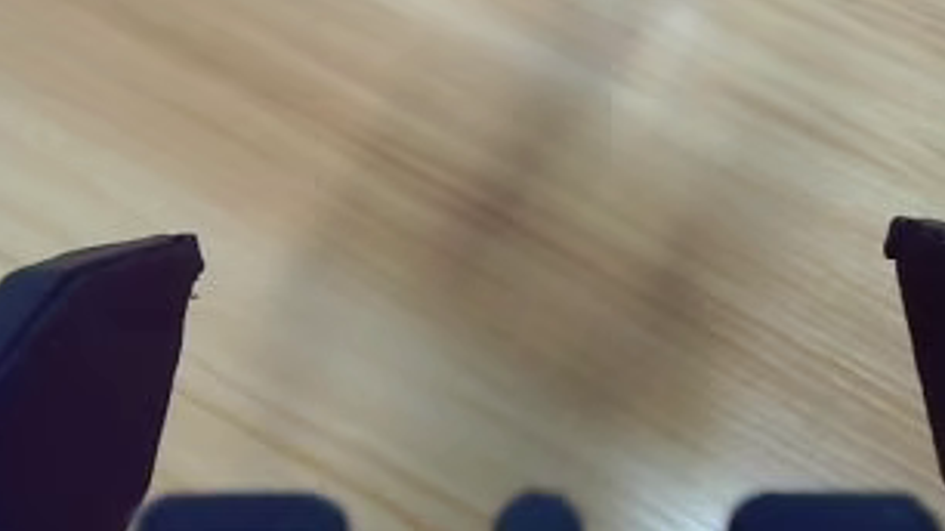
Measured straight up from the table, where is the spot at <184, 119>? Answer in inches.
approximately 0.0 inches
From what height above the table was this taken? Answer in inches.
approximately 9.9 inches
